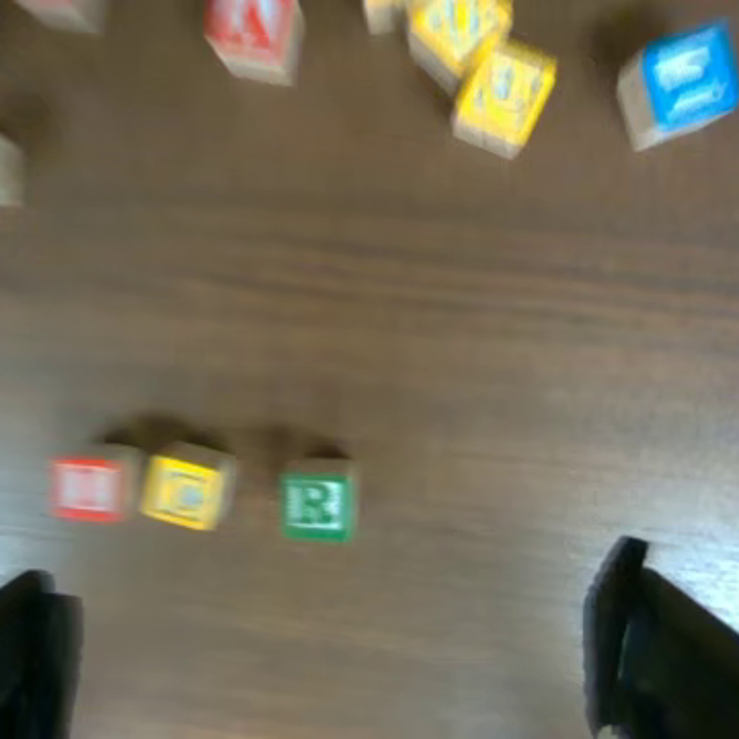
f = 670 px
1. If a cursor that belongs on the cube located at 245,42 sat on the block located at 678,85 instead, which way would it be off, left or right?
right
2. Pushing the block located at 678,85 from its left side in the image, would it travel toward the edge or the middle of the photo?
the edge
